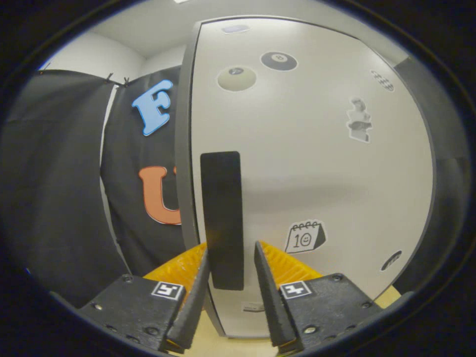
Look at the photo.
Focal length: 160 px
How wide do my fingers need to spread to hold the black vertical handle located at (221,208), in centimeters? 2.9 centimeters
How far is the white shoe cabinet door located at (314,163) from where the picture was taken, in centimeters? 13.4 centimeters
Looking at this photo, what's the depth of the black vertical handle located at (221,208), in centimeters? 11.8 centimeters
